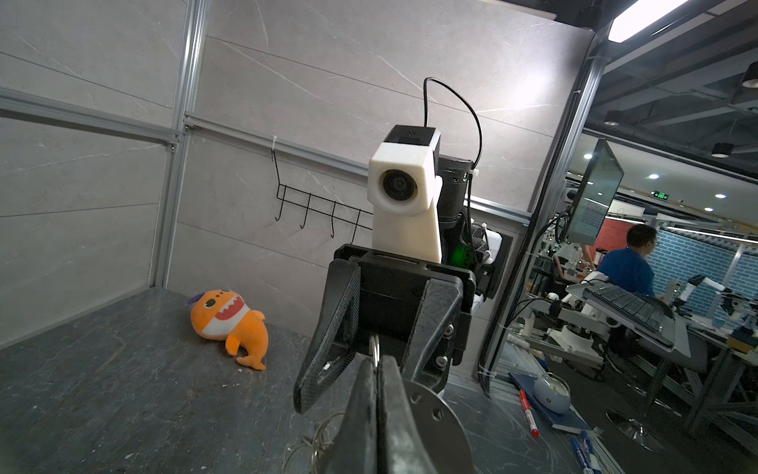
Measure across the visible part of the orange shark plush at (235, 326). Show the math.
Actual span: about 21.4 cm
Endpoints: (193, 297), (267, 348)
Span in the image = sqrt((267 - 193)^2 + (348 - 297)^2) = 90 px
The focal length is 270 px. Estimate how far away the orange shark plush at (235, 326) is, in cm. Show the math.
Distance from the camera = focal length * actual span / span in the image = 270 * 21.4 / 90 = 64.2 cm
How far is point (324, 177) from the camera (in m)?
0.759
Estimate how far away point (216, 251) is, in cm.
81.8
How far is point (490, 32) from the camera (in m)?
0.681
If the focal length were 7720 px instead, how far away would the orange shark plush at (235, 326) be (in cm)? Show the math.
Distance from the camera = focal length * actual span / span in the image = 7720 * 21.4 / 90 = 1835.6 cm
